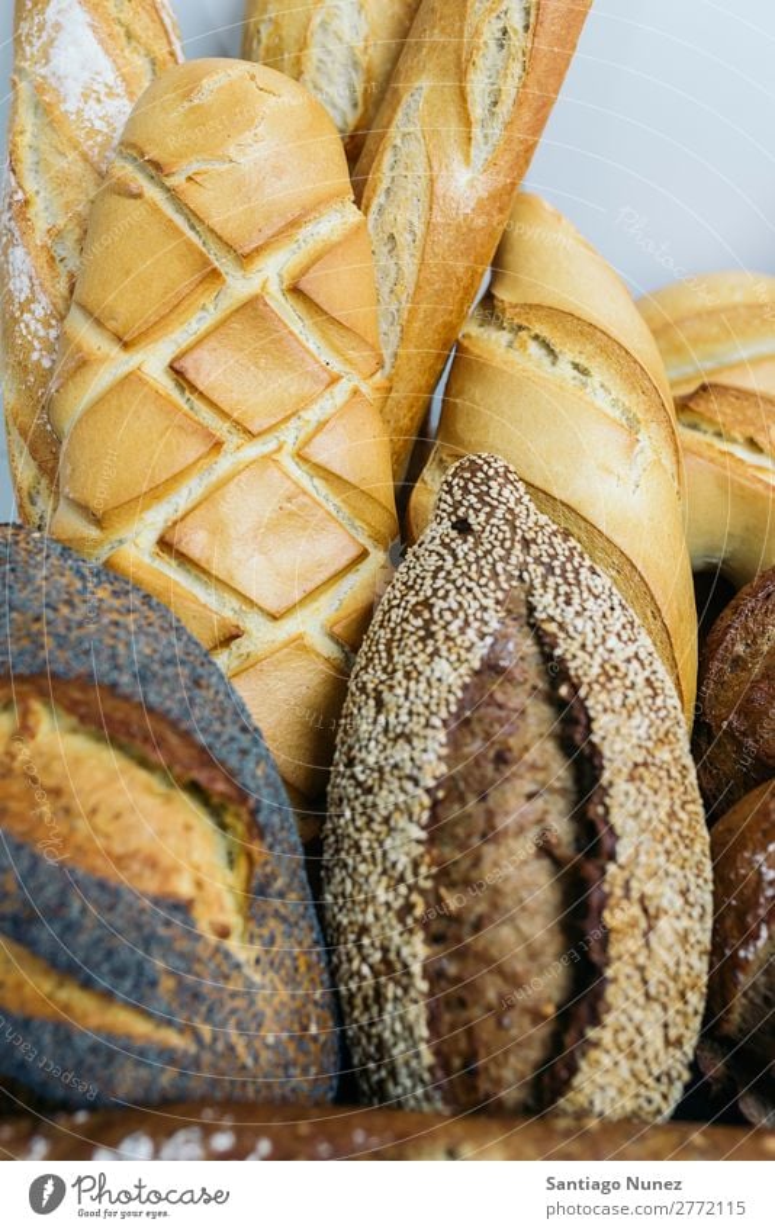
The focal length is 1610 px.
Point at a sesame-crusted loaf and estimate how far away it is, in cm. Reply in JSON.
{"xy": [515, 827], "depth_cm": 51.0}
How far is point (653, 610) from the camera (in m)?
0.599
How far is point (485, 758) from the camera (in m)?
0.518
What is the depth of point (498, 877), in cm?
50.6
